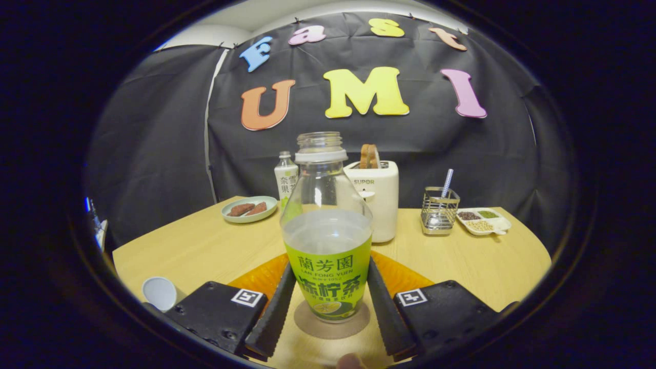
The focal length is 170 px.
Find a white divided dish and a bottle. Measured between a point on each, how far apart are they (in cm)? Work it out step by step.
White divided dish: at (253, 200), depth ≈ 61.4 cm
Bottle: at (326, 217), depth ≈ 10.2 cm
Difference across the image ≈ 31.7 cm
Depth difference = 61.4 - 10.2 = 51.2 cm
Distance = √(difference across the image² + depth difference²) = √(31.7² + 51.2²) = 60.2 cm
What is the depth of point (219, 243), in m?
0.33
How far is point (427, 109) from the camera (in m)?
0.46
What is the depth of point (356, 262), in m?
0.10
